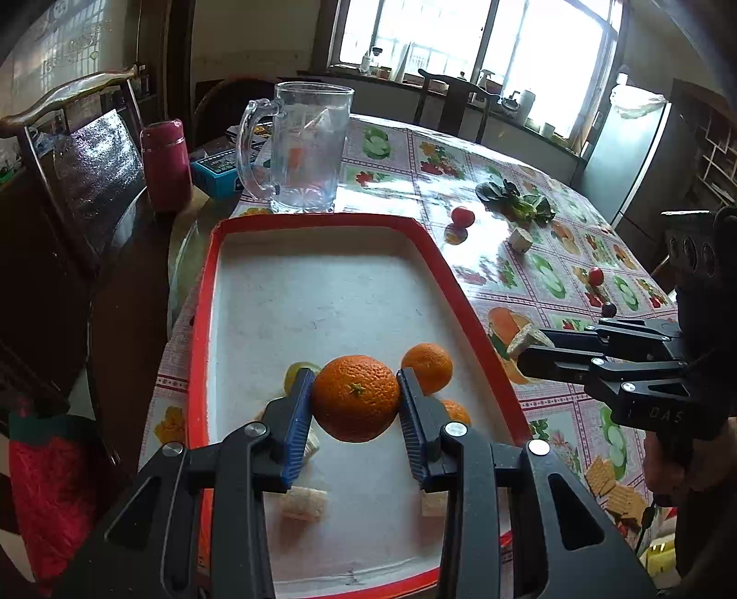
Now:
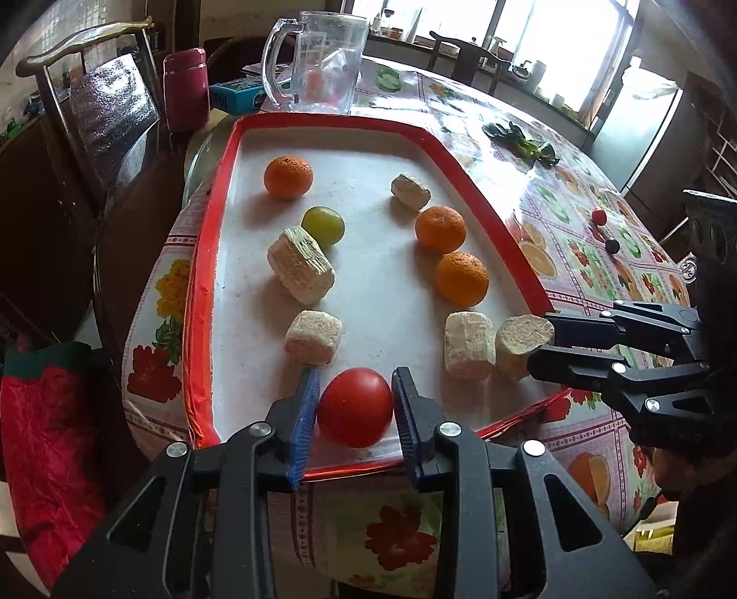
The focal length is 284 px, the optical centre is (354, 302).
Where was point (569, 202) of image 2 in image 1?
[565, 265]
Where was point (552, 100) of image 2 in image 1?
[542, 130]
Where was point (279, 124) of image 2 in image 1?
[260, 226]
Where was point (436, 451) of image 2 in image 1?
on the gripper
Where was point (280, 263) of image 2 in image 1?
hidden
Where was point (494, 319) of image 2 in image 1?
hidden
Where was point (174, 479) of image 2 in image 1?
on the gripper
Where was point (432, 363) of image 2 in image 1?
[411, 507]
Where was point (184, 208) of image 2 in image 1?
[169, 338]
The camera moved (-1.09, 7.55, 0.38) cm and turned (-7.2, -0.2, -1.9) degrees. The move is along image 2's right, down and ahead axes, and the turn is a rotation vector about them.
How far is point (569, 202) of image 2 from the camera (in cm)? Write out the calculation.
In image 1: (565, 265)
Lens distortion: too large to triangulate
Depth ≈ 35.5 cm
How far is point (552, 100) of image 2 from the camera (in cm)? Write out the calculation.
In image 1: (542, 130)
Lens distortion: too large to triangulate
Depth ≈ 111.9 cm
